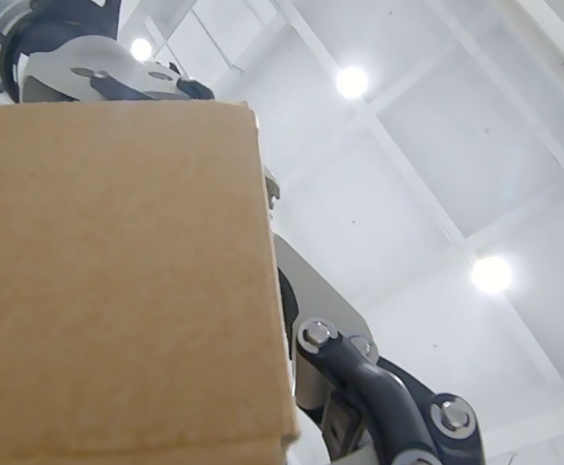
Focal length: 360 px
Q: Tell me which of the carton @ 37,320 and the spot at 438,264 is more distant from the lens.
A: spot at 438,264
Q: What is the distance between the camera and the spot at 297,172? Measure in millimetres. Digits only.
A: 6123
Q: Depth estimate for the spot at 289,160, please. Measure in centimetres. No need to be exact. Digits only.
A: 611
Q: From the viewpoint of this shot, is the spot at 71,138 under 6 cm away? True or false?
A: false
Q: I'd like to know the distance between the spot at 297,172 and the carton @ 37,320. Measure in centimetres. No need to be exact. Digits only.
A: 616
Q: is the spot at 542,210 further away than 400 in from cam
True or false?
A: false
